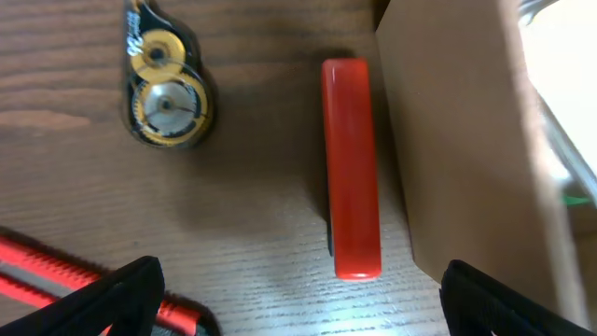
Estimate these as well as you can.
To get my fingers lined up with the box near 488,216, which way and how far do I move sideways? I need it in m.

right: 0.059 metres

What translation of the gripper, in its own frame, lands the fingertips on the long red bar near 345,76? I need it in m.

right: 0.021 metres; up: 0.049 metres; forward: 0.072 metres

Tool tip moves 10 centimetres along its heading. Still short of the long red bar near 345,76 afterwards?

no

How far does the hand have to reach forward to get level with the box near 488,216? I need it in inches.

0.3 inches

